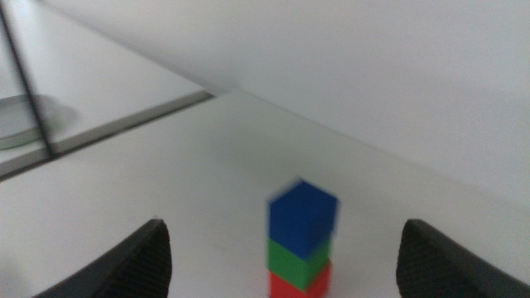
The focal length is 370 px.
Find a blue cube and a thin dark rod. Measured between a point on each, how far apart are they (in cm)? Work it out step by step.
Blue cube: at (301, 217), depth ≈ 32.9 cm
Thin dark rod: at (24, 80), depth ≈ 58.5 cm
Gap across the image ≈ 43.9 cm
Depth gap = 58.5 - 32.9 = 25.6 cm
Distance = √(gap across the image² + depth gap²) = √(43.9² + 25.6²) = 50.8 cm
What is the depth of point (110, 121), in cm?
73.8
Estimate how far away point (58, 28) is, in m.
1.166
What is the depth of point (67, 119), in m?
0.743
